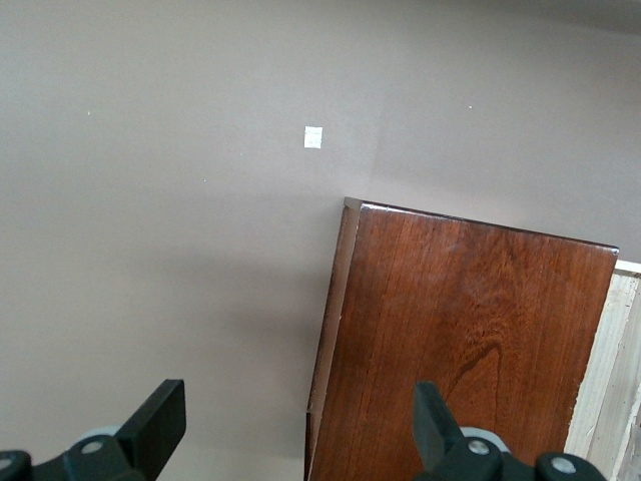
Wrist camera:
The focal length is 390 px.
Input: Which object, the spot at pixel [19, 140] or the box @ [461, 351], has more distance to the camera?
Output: Looking at the spot at pixel [19, 140] and the box @ [461, 351], the one further back is the spot at pixel [19, 140].
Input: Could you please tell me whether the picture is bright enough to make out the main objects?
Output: Yes, the lighting is soft but bright enough to see the main objects clearly.
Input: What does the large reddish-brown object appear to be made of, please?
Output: Varnished wood or wood veneer
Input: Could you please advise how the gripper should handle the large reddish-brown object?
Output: It would be best to grip it gently by an edge, taking care not to scratch its glossy surface.
